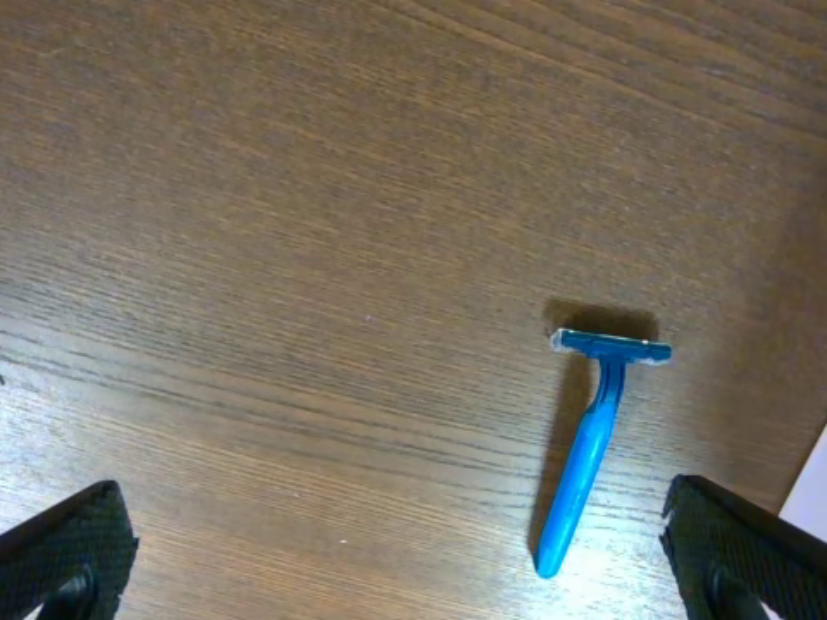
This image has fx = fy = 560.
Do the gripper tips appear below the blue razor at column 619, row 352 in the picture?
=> Yes
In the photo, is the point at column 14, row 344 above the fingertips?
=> Yes
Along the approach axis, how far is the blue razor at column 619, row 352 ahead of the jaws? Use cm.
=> Approx. 10.7 cm
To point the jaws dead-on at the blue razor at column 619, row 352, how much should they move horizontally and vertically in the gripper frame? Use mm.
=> 79 mm to the right, 31 mm down
